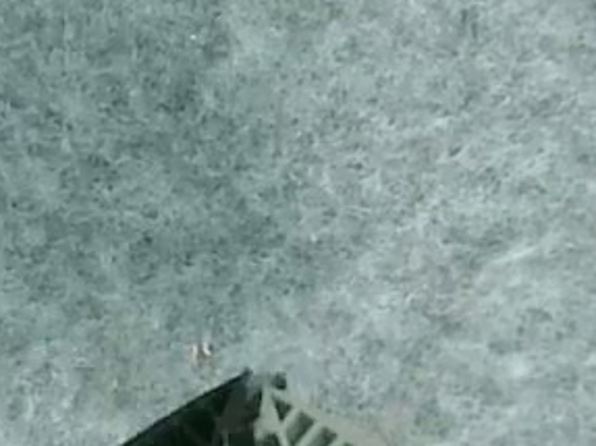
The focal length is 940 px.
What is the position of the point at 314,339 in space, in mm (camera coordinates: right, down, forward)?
(3, 18, 143)

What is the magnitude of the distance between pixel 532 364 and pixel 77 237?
0.072 m

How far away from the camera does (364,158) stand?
14.2 cm

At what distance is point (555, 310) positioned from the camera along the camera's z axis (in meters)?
0.141

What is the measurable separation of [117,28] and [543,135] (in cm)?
6.6

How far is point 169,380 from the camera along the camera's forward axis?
0.144 meters

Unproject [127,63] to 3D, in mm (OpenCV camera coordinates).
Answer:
(-26, -24, 143)

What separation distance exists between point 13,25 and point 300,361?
6.7 cm

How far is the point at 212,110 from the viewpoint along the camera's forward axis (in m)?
0.143

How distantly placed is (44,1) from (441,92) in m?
0.061

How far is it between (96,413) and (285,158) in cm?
4.9

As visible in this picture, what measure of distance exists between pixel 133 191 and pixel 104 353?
0.026 metres

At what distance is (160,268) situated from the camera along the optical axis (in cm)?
14.4

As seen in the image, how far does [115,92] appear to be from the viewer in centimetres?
14.3

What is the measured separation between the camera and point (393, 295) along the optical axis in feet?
0.466

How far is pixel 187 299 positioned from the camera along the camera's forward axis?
143mm

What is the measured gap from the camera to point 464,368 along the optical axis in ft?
0.466

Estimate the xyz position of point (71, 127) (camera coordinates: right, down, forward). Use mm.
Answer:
(-35, -15, 144)
